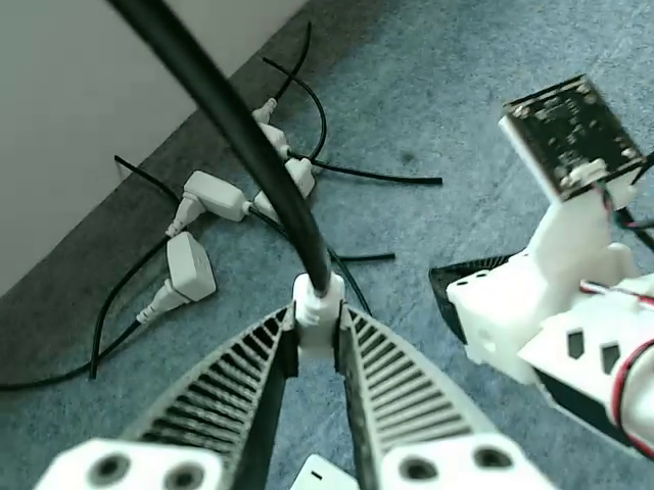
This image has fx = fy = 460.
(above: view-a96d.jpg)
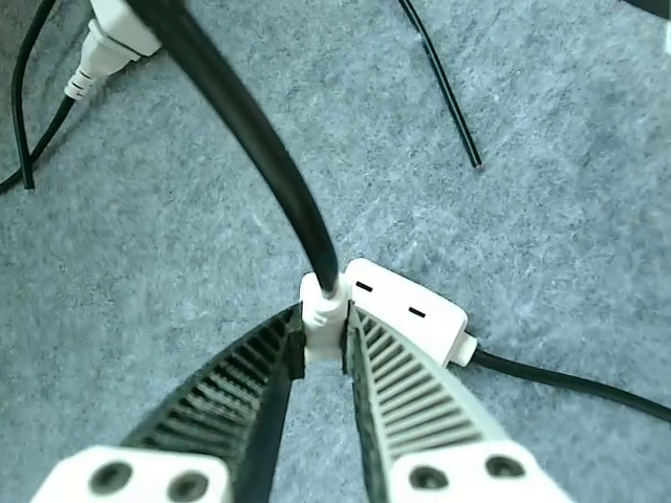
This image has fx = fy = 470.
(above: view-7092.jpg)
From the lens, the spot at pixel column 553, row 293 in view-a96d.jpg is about 17.6 centimeters away.
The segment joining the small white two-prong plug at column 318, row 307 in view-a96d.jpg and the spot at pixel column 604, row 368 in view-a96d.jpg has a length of 9.1 centimeters.
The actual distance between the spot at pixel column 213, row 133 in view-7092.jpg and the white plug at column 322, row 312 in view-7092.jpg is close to 13.5 centimeters.
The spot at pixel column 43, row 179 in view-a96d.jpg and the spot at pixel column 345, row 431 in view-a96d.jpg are 31.5 centimeters apart.
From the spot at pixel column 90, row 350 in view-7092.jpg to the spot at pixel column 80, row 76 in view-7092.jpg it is 13.2 centimeters.
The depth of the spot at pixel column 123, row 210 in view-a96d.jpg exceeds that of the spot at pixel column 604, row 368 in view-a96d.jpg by 27.6 centimeters.
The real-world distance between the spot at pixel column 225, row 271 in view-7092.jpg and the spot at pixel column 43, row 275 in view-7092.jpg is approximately 10.5 centimeters.
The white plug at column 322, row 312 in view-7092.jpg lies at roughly 12.3 centimeters from the camera.
